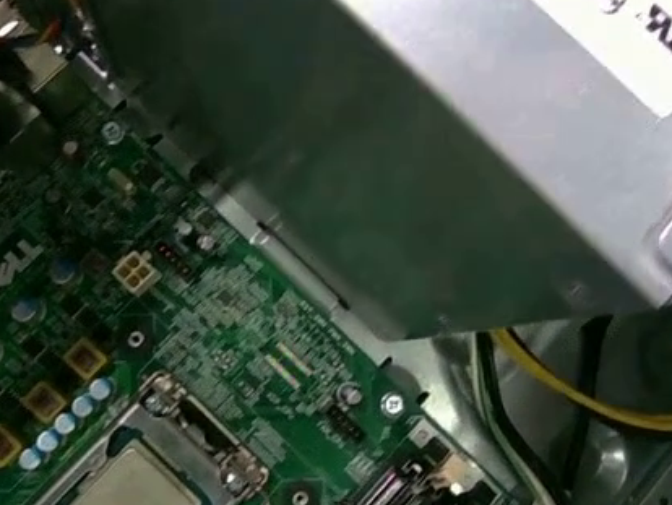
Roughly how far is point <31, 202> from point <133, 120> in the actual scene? Roughly 1.8 inches
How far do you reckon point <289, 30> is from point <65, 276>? Roughly 5.3 inches
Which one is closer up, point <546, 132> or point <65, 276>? Point <546, 132>
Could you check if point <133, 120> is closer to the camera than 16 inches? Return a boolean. True
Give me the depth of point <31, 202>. Roughly 8.2 inches
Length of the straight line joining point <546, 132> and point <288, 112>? Roughly 2.3 inches
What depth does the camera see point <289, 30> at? Roughly 3.9 inches
